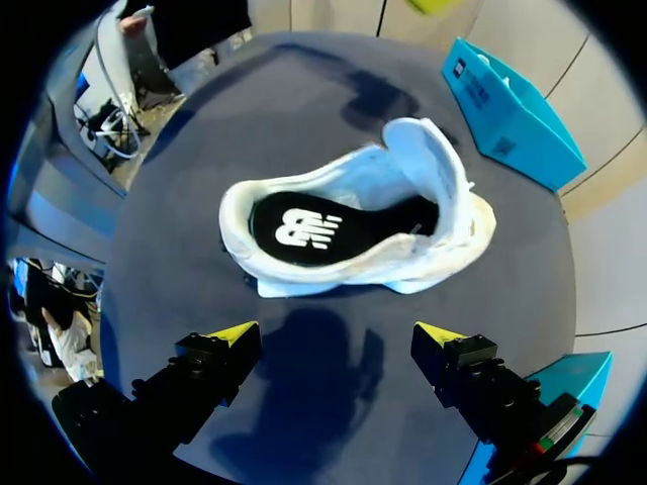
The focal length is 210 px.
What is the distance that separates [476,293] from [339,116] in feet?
1.092

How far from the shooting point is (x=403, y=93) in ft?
1.111

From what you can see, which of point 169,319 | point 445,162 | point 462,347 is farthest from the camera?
point 169,319

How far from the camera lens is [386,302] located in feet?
0.730

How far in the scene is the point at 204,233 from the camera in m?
0.228

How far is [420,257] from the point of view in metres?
0.151

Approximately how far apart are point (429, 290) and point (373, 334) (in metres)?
0.083

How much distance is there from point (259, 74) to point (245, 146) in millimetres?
254

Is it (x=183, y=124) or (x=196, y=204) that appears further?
(x=183, y=124)

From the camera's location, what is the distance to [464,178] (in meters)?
0.082

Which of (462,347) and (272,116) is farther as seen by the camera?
(272,116)

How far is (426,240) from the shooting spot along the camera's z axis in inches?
5.18

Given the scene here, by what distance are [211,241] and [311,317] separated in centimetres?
14.9

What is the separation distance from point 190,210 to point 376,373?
307 mm

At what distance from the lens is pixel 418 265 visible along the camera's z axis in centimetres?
17.4

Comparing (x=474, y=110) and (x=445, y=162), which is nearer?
(x=445, y=162)

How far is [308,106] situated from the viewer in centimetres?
30.2

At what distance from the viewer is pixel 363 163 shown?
152 mm

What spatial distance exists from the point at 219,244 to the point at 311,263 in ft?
0.447

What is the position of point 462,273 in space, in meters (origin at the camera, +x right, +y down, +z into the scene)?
(0.160, 0.032, 0.238)

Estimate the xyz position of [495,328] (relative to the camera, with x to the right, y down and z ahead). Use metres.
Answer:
(0.220, 0.111, 0.220)

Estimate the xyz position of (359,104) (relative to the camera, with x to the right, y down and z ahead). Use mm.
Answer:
(39, -254, 312)

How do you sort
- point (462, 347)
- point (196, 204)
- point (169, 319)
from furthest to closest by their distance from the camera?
point (196, 204) → point (169, 319) → point (462, 347)
